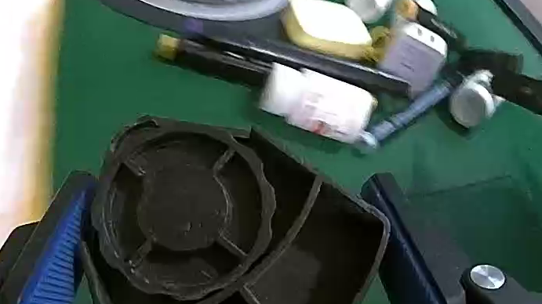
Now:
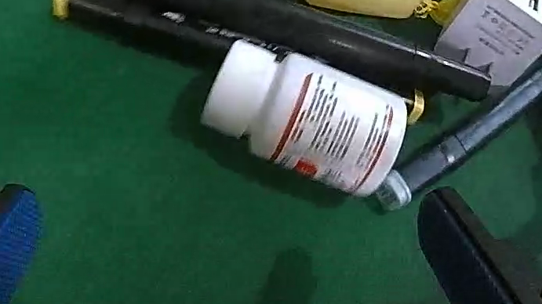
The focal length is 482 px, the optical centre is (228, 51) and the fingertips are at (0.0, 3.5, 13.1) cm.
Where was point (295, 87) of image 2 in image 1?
[311, 86]
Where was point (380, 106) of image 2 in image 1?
[354, 94]
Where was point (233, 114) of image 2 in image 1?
[278, 103]
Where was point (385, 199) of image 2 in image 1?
[361, 146]
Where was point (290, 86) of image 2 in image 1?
[309, 85]
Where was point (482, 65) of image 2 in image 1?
[405, 78]
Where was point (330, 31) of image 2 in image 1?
[320, 62]
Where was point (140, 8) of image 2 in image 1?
[212, 51]
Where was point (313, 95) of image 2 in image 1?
[321, 89]
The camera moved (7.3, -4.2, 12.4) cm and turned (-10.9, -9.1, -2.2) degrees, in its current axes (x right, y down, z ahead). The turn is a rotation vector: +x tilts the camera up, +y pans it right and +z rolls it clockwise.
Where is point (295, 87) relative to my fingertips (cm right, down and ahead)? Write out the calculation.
Match in image 1: (311, 86)
Lens distortion: small
With the camera's turn undone = (311, 86) rotated by (10.9, 9.1, 2.2) degrees = (394, -2)
Disparity in x = 394 − 295 = 99 px
Pixels from centre = 394 − 228 = 166 px
Depth = (focal length × move right − pixels from centre × move ahead) / disparity = (482 × 7.3 − 166 × 12.4) / 99 = (3518.6 − 2058.4) / 99 = 1460.2 / 99 = 14.7 cm
Right of the camera = (x − centre x) × depth / focal length = (295 − 228) × 14.7 / 482 = 2.0 cm
Down from the camera = (y − centre y) × depth / focal length = (87 − 51) × 14.7 / 482 = 1.1 cm
From the fingertips = (right, down, depth) − fingertips = (2.0, 1.1, 14.7) − (0.0, 3.5, 13.1) = (2.0, -2.4, 1.6) cm
Is that point where the fingertips would close? no
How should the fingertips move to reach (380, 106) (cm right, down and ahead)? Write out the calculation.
Match in image 1: (354, 94)
Lens distortion: small
With the camera's turn undone = (354, 94) rotated by (10.9, 9.1, 2.2) degrees = (440, 8)
Disparity in y = 8 − 106 = -98 px
Pixels from centre = 8 − 51 = -43 px
Depth = (focal length × move down − pixels from centre × move ahead) / disparity = (482 × (-4.2) − (-43) × 12.4) / (-98) = (-2024.4 − (-533.2)) / (-98) = -1491.2 / (-98) = 15.2 cm
Right of the camera ≈ 5.0 cm
Down from the camera ≈ 1.8 cm
From the fingertips = (right, down, depth) − fingertips = (5.0, 1.8, 15.2) − (0.0, 3.5, 13.1) = (5.0, -1.7, 2.1) cm
Is that point where the fingertips would close? no
